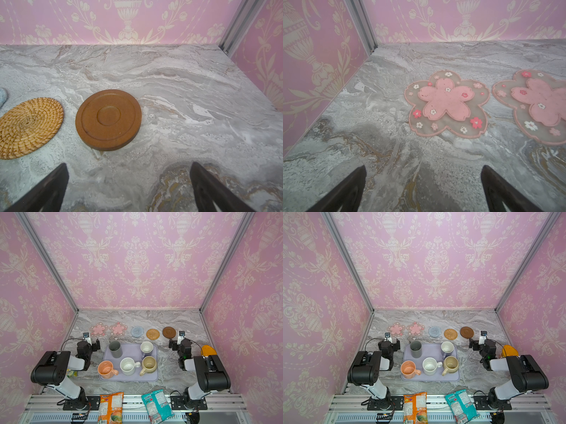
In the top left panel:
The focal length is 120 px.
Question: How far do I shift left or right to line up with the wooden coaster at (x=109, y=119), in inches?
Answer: 1.2in left

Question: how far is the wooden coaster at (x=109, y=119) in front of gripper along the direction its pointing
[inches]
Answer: 4.4in

